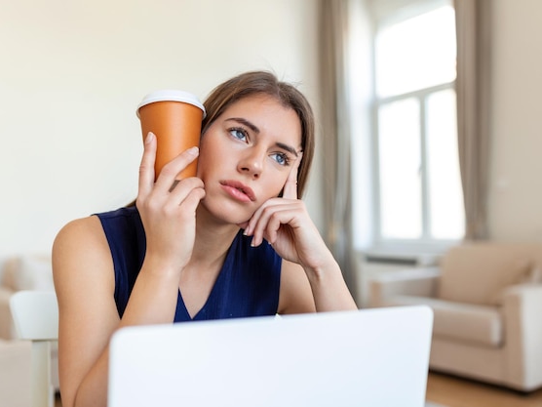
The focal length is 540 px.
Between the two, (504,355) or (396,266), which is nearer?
(504,355)

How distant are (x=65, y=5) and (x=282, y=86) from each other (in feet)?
13.1

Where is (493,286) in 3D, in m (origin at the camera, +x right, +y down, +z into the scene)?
(1.58, 0.59, 3.79)

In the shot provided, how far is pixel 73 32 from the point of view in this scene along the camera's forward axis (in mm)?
4472

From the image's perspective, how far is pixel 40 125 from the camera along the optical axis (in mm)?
4292

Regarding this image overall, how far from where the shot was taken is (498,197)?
4.40 m

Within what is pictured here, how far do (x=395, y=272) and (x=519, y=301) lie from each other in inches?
87.9

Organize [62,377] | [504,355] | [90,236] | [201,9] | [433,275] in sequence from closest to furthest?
[62,377], [90,236], [504,355], [433,275], [201,9]

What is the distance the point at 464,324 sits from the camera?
334 cm

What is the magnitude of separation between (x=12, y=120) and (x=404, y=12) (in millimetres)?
3793

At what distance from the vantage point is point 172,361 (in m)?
0.43

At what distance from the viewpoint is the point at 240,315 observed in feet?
3.70

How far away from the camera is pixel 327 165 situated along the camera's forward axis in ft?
19.3

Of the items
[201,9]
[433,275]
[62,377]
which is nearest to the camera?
[62,377]

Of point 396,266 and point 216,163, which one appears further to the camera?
point 396,266

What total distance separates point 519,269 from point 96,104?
3.55 m

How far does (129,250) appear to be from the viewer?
1008 millimetres

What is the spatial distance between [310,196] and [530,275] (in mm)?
2747

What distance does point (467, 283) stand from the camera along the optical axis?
3970 mm

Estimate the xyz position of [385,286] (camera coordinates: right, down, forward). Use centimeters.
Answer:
(85, 62, 399)

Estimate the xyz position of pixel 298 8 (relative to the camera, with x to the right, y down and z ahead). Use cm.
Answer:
(31, -219, 601)

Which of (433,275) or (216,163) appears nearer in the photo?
(216,163)

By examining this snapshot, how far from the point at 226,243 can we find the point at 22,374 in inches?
52.1
